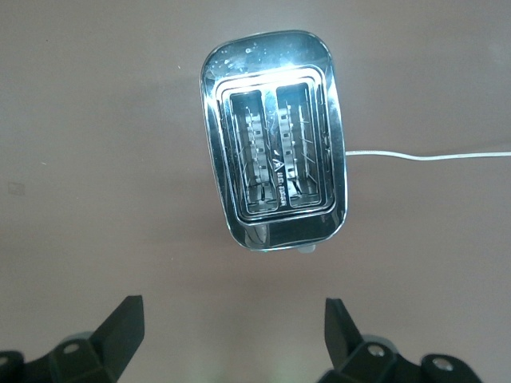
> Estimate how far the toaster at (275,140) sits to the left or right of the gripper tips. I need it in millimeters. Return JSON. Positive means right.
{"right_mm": 34}
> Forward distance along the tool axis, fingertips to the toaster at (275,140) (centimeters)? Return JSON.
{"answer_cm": 20.8}
